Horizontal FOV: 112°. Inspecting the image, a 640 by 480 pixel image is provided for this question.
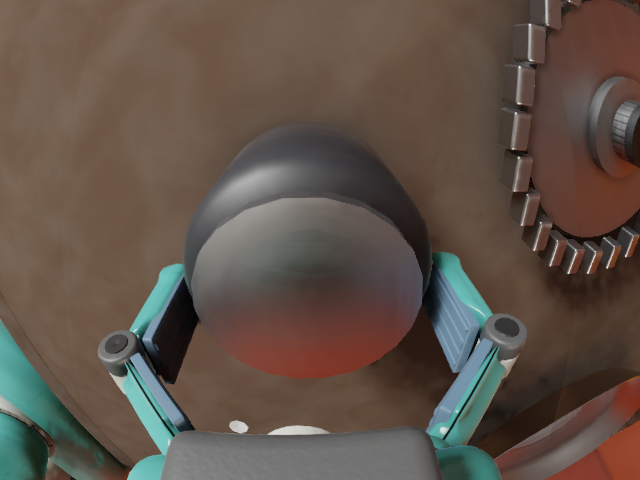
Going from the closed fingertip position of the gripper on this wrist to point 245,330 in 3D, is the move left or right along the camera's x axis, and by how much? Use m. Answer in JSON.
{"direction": "left", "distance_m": 0.020}

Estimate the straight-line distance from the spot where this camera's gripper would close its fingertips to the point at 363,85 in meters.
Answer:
0.10

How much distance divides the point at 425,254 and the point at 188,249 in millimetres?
80

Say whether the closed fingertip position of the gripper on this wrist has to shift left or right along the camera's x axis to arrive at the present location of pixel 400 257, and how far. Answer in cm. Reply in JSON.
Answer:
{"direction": "right", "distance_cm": 2.8}

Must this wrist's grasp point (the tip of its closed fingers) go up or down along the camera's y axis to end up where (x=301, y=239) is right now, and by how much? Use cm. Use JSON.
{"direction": "up", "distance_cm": 1.8}

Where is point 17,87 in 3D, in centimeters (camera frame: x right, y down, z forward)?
(-18.9, -9.5, 12.6)

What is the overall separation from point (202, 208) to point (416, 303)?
76 millimetres

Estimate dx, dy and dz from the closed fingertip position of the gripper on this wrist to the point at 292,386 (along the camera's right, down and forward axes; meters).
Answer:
(-0.019, 0.105, 0.120)

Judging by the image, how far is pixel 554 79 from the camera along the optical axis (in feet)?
0.39

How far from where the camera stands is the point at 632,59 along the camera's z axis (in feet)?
0.35

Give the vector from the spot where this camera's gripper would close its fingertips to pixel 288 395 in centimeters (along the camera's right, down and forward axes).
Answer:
(-2.3, 11.7, 12.6)

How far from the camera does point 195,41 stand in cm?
13.1

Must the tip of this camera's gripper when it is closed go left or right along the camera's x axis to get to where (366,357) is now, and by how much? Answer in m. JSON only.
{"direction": "right", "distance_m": 0.021}

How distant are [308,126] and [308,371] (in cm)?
10.0

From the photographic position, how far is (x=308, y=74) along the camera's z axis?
142mm

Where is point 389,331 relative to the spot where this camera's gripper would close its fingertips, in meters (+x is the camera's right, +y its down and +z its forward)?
(0.028, 0.013, -0.028)

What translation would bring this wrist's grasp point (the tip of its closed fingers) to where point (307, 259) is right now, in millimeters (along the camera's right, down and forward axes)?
(1, -12, -44)

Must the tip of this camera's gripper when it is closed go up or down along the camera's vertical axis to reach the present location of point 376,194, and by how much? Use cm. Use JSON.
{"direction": "up", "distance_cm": 3.1}

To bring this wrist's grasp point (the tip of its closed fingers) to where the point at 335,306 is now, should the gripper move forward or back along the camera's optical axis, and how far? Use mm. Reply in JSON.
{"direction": "back", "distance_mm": 36}

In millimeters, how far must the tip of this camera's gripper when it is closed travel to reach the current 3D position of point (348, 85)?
94
